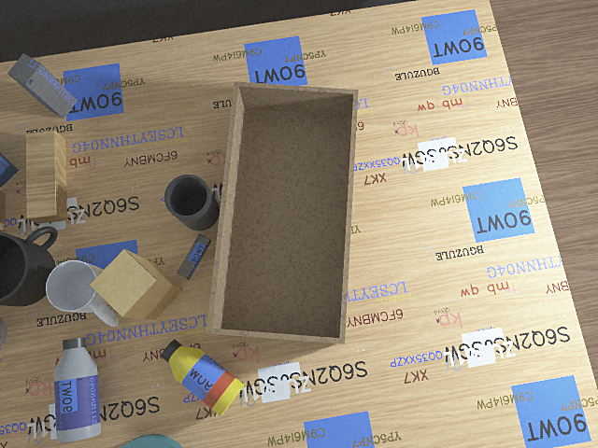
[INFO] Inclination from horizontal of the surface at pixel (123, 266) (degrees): 0 deg
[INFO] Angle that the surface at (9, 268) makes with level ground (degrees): 0 deg
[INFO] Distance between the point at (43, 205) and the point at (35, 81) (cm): 17.7 centimeters
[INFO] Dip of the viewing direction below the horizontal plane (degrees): 78 deg
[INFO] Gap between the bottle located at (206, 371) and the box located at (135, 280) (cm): 4.6 centimeters
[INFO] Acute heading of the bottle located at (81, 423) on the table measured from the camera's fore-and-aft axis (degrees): 7 deg
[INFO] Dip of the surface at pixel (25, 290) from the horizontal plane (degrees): 90 deg
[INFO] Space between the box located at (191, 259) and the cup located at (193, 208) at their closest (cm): 0.7 centimeters
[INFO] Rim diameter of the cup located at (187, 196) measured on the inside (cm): 5.5 centimeters
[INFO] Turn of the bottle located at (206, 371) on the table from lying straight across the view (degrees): 37 deg
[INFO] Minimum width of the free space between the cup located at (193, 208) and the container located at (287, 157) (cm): 1.5 centimeters
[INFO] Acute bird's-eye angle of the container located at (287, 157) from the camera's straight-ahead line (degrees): 5 deg
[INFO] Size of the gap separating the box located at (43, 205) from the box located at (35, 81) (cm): 3.5 centimeters
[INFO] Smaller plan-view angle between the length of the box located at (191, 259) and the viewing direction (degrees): 29 deg
